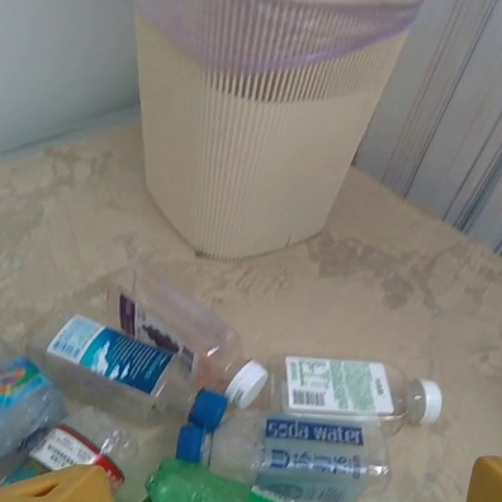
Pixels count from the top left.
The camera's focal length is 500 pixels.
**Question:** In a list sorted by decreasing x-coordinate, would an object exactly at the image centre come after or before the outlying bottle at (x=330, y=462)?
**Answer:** after

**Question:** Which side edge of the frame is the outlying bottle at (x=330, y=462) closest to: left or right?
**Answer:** right

